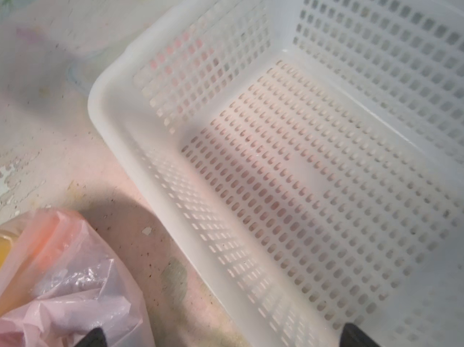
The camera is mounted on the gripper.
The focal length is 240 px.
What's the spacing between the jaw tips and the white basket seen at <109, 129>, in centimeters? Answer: 16.0 centimetres
